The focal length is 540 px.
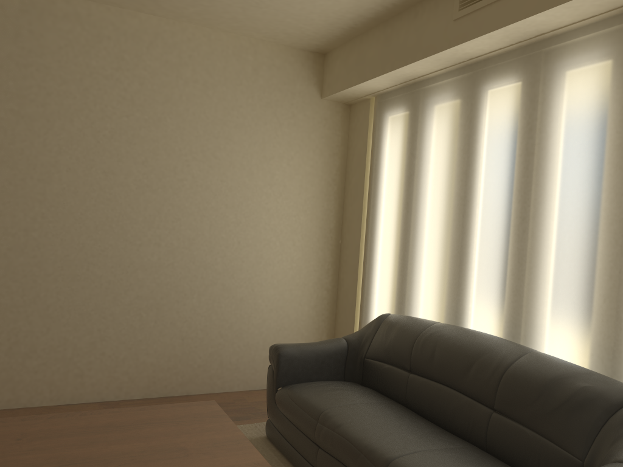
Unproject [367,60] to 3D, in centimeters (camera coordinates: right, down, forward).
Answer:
(43, -134, 417)

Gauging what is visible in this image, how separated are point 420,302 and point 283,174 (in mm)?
1672

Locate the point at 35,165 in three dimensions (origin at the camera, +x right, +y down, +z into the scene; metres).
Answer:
(-1.98, -0.49, 3.87)

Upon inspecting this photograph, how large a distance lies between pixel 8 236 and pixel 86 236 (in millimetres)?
506

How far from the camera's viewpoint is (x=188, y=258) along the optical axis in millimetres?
4388

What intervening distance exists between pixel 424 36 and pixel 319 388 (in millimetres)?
2363

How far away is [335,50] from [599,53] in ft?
7.90

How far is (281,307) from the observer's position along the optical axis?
4.77 metres

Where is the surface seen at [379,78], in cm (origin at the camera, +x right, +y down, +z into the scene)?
(51, -117, 405)

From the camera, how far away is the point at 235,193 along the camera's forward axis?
453cm

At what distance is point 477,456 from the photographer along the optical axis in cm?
246

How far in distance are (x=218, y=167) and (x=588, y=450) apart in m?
3.28

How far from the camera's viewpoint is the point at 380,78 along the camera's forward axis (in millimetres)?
4046

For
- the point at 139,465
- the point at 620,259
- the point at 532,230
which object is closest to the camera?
the point at 139,465

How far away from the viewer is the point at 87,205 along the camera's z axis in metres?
4.04

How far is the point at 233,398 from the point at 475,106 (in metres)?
2.92

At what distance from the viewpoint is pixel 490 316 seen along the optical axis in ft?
10.7

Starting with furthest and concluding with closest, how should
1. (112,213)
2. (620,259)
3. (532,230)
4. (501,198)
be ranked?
(112,213) → (501,198) → (532,230) → (620,259)

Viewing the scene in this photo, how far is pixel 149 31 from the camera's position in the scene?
164 inches

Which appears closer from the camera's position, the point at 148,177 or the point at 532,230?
the point at 532,230

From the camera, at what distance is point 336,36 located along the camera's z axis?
14.3 ft

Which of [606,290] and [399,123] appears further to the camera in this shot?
[399,123]

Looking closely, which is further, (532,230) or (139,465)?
(532,230)
